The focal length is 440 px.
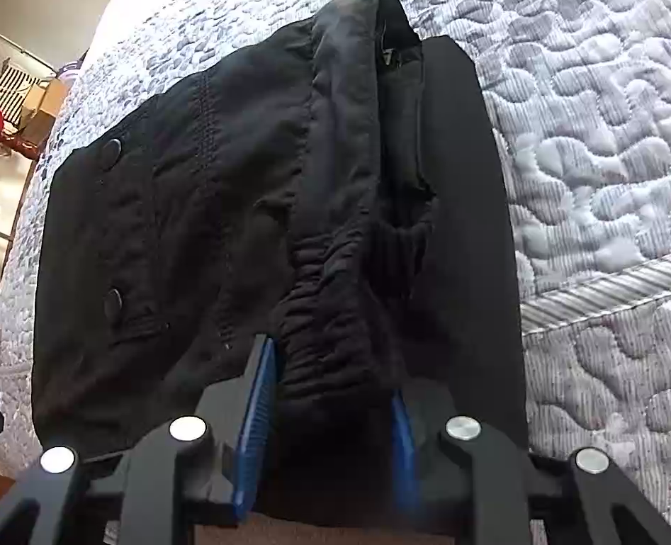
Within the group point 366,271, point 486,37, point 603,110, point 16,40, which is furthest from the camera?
point 16,40

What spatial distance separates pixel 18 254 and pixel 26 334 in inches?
8.65

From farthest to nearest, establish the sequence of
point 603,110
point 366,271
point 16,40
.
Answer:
point 16,40
point 603,110
point 366,271

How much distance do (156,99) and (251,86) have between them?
0.224 ft

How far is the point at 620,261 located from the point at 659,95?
83 millimetres

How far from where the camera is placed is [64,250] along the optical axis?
224mm

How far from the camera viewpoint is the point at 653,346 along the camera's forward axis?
13.6cm

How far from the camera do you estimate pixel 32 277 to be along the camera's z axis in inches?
18.98

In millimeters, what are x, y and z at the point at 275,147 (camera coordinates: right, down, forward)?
(-22, -46, 154)

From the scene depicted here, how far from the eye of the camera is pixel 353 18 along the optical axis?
0.474ft

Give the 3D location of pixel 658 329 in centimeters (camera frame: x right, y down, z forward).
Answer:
(12.8, 2.5, 13.6)

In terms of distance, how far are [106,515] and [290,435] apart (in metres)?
0.055

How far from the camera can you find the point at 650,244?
145 mm

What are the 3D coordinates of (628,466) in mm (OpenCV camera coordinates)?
(112, 76, 126)

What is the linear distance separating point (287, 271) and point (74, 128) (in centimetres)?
67.4

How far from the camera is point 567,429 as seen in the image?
5.73 inches

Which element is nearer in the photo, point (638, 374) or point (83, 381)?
point (638, 374)

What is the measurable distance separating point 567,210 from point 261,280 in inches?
5.24

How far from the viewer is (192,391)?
16.6cm

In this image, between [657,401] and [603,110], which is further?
[603,110]

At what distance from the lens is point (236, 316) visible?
157mm

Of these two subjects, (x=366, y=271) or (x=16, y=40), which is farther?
(x=16, y=40)

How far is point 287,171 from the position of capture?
6.02 inches
